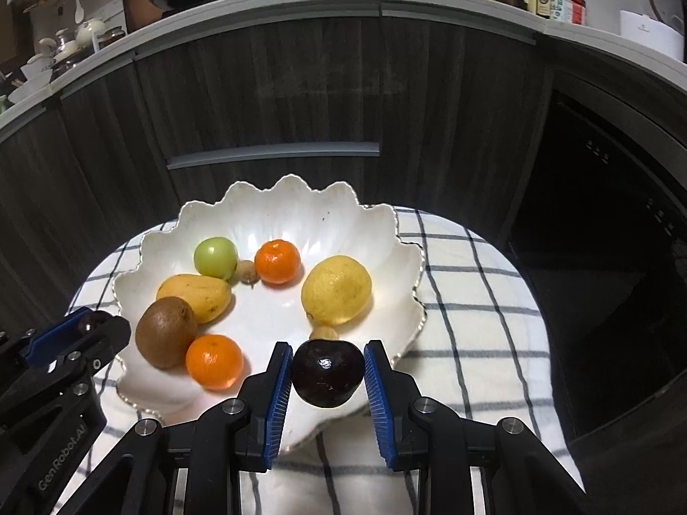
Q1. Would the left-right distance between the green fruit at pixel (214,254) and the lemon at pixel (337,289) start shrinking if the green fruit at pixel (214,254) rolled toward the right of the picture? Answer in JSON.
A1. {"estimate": "yes"}

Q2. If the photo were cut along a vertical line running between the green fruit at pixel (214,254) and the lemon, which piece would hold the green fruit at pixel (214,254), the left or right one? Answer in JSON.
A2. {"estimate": "left"}

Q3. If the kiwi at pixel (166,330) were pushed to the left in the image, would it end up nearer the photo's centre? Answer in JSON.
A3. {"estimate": "no"}

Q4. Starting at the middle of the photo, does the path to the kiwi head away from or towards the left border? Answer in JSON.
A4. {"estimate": "towards"}

